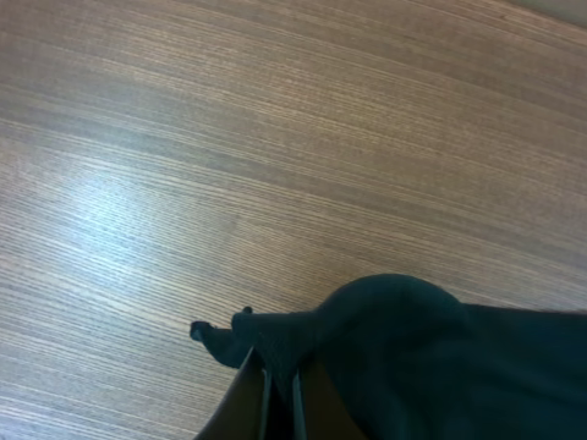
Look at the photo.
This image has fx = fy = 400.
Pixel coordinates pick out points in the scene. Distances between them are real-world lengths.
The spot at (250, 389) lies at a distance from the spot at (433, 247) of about 11.1 inches.
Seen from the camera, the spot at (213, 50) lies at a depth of 13.4 inches.
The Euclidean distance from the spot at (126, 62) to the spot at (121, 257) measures 6.5 inches.
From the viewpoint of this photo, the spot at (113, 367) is 11.0 inches away.
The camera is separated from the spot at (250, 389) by 2.7 inches.
